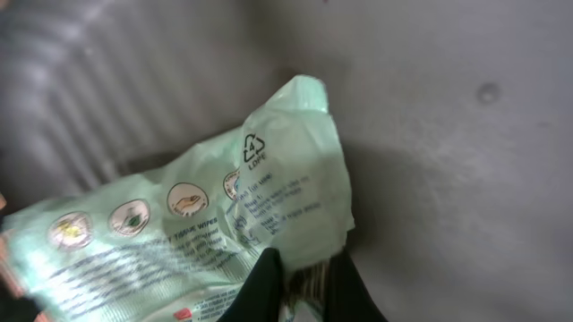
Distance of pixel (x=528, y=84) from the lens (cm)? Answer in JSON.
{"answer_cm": 9.3}
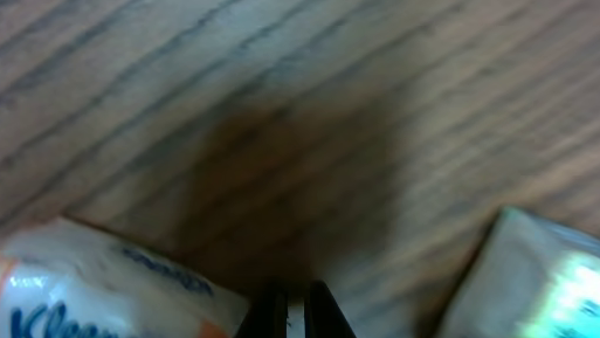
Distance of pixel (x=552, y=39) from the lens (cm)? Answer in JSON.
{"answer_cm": 9.7}
